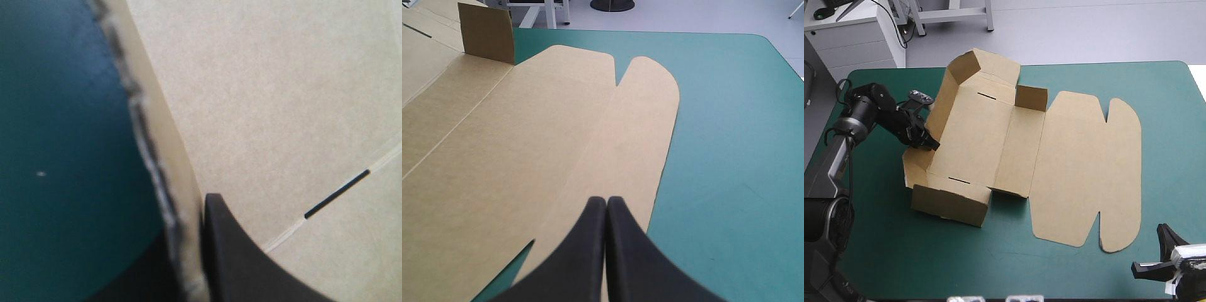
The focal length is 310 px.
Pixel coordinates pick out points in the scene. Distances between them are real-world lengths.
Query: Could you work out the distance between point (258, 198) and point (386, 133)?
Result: 10.5cm
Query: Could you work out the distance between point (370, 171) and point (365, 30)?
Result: 10.0cm
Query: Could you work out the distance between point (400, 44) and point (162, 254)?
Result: 23.0cm
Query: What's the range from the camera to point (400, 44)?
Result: 22.2cm
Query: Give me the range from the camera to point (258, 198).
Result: 21.7cm
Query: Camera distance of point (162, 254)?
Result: 7.7cm
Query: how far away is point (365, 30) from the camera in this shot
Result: 21.8cm
